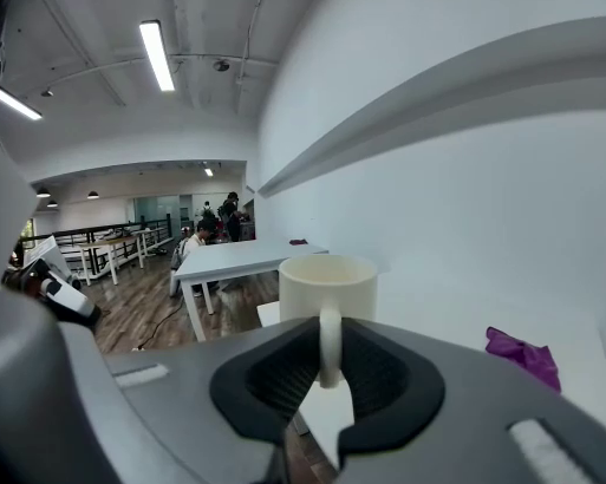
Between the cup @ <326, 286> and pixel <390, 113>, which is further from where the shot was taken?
Pixel <390, 113>
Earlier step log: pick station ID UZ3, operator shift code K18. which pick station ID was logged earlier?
Station UZ3
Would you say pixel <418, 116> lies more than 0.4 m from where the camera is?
Yes
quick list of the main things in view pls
Cream mug, gripper, white tables, purple cloth, people, ceiling lights
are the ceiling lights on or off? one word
On
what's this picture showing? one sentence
A gripper with black fingers is at the handle of a cream mug in a large white-walled room with tables and people in the background.
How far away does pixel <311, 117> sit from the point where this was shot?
1.024 m
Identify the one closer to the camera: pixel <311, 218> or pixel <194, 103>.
Pixel <311, 218>
